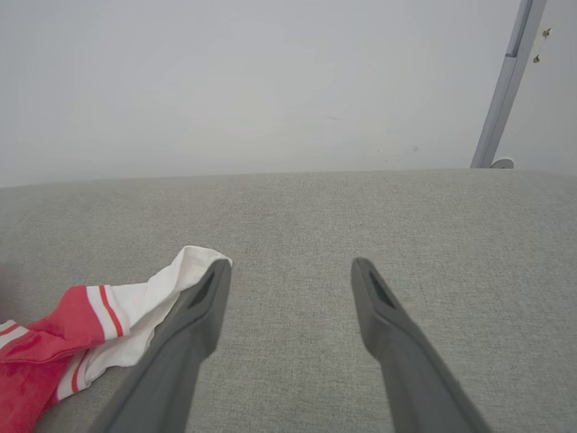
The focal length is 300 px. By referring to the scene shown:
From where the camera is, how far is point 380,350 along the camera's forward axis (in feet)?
0.261

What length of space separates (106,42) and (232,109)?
0.228m

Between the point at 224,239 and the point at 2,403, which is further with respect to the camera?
the point at 224,239

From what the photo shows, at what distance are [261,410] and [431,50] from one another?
1.719 ft

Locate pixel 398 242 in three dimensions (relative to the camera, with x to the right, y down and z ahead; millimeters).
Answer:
(104, 25, 281)

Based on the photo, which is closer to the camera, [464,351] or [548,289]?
[464,351]

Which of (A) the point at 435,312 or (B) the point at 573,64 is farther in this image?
(B) the point at 573,64

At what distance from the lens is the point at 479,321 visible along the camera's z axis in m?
0.212

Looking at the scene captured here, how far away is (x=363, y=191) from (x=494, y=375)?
0.754 feet

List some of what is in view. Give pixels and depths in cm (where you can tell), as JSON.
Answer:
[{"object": "slanted gray metal post", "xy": [503, 91]}, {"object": "plain white wall", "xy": [200, 91], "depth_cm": 53.2}]

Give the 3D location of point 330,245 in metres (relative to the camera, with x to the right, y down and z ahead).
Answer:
(0.040, 0.028, 0.285)

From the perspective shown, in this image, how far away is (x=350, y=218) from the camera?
317mm

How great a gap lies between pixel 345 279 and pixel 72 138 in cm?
65.2

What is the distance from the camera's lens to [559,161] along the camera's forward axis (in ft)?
1.998

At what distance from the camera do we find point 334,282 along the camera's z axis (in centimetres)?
24.8

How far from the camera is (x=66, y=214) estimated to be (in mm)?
384

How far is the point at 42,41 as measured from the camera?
501mm

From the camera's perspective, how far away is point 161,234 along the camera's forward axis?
32.0 cm
